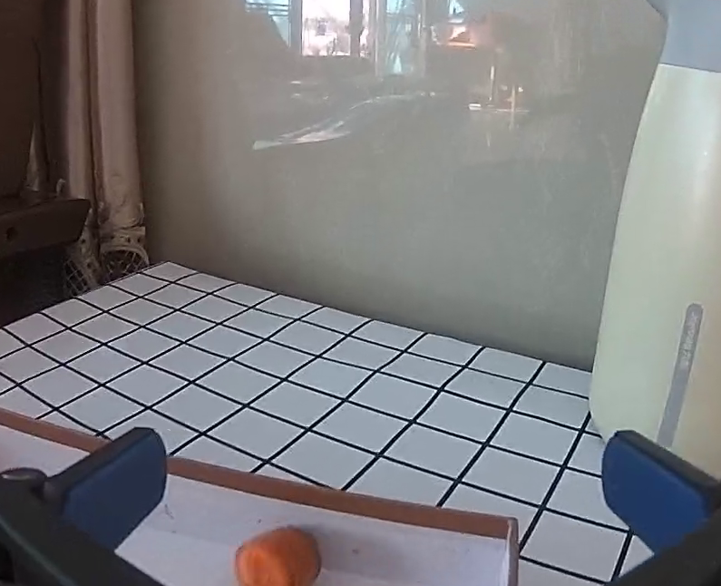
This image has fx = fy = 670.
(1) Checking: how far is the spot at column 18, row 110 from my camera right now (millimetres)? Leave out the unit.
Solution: 593
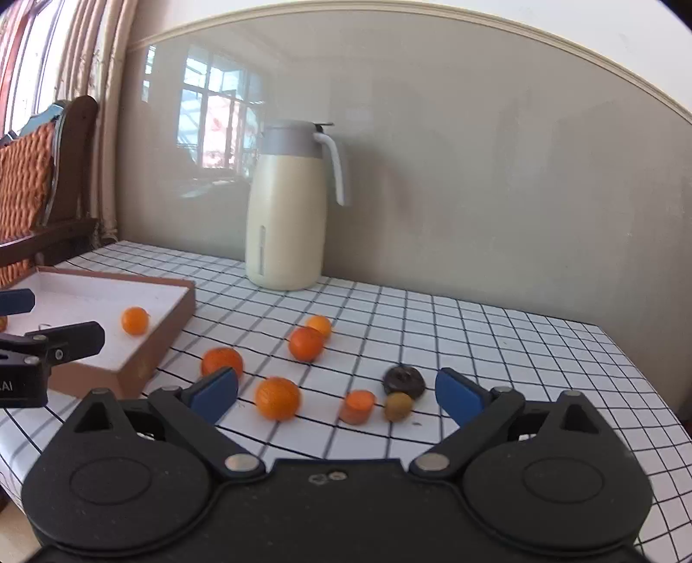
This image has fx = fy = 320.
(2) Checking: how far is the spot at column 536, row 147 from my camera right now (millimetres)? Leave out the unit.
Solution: 470
